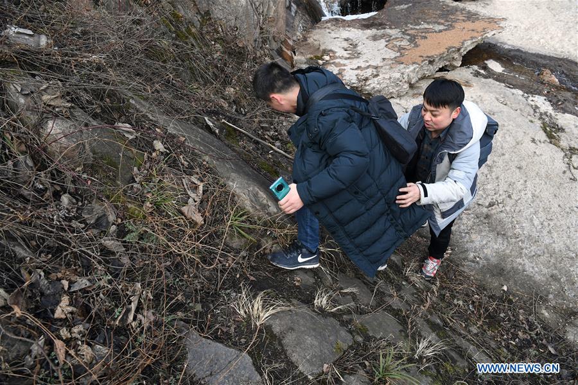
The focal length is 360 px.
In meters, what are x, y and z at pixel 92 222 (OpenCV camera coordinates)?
(-1.25, 0.19, 2.29)

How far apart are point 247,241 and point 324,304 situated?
2.39ft

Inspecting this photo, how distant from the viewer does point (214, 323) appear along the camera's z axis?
2199mm

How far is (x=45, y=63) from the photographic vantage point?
2.73 m

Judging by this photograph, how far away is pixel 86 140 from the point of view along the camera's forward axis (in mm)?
2449

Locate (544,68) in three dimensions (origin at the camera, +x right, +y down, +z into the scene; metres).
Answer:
(4.46, -2.17, 6.31)

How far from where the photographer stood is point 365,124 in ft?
7.35

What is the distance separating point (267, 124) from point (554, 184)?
3433mm

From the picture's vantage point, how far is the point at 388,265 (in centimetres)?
333

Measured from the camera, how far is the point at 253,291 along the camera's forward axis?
8.02ft

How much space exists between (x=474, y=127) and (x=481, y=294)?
1.88 metres

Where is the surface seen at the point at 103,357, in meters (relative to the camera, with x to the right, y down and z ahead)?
(-0.96, 0.85, 1.87)

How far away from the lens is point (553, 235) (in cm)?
384

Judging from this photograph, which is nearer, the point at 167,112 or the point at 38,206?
the point at 38,206

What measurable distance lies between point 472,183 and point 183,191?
2177 millimetres

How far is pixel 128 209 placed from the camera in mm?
2459

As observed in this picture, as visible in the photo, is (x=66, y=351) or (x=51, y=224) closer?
(x=66, y=351)

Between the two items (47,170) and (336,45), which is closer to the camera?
(47,170)

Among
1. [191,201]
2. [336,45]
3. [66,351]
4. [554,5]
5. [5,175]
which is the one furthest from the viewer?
[554,5]

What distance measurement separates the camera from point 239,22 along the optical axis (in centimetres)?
497

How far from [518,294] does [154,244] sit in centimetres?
336

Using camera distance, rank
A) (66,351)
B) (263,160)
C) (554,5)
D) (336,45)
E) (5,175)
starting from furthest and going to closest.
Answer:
(554,5), (336,45), (263,160), (5,175), (66,351)

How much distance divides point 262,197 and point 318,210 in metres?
0.72
